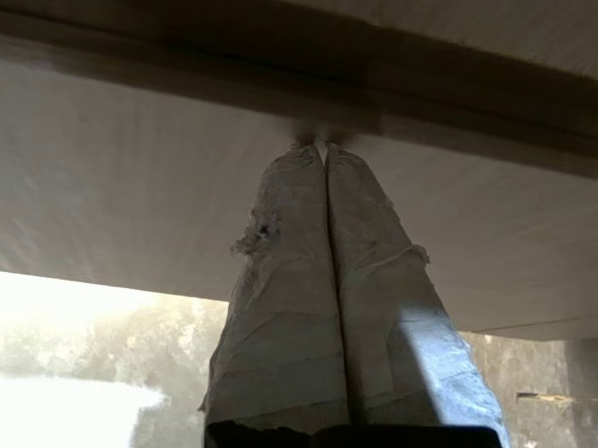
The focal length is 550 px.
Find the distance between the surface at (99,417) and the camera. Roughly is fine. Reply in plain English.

Close to 49 centimeters.

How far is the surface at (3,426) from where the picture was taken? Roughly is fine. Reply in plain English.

I'd say 47 centimeters.

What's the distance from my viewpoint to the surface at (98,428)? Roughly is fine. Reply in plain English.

Close to 49 centimeters.

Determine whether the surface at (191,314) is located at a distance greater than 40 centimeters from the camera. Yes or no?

Yes

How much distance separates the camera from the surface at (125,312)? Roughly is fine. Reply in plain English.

Estimated at 52 centimeters.

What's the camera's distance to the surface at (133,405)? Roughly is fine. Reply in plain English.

The depth is 50 centimeters.

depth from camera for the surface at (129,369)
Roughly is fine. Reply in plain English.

Estimated at 51 centimeters.

